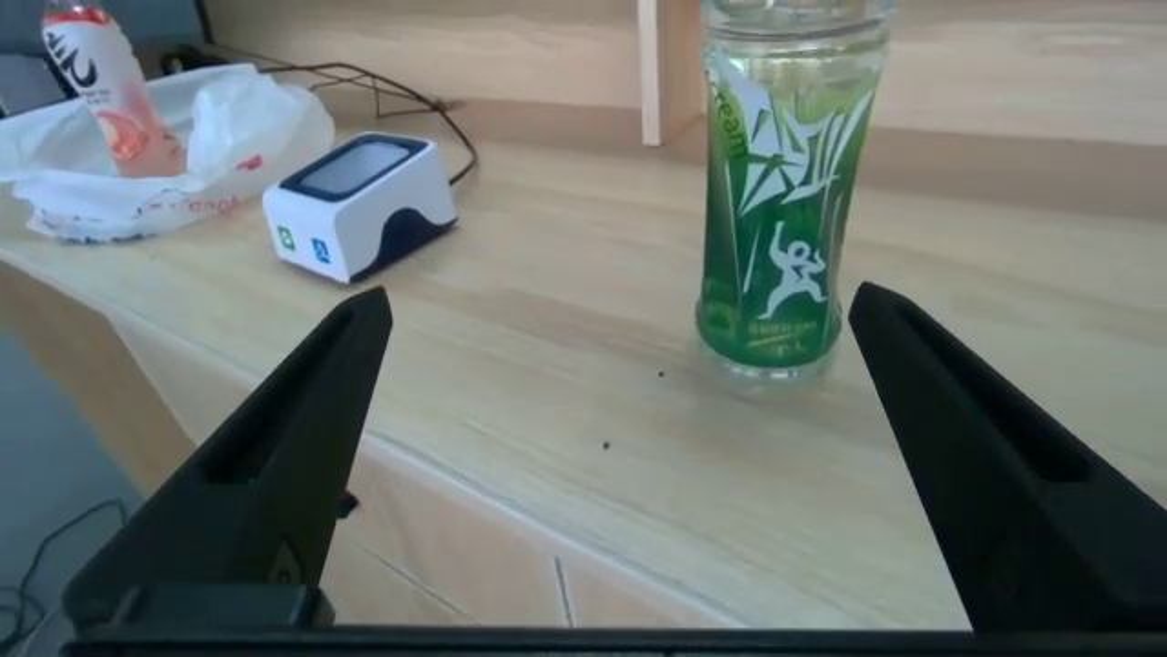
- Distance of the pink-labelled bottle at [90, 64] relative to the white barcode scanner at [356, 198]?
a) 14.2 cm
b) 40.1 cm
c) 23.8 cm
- b
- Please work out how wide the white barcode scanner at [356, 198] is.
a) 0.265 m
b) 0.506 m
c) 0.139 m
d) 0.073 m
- c
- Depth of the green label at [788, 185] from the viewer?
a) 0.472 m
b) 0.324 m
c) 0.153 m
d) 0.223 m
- d
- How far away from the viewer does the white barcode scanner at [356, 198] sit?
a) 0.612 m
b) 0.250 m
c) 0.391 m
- c
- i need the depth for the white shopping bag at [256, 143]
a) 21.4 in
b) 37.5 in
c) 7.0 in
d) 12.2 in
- a
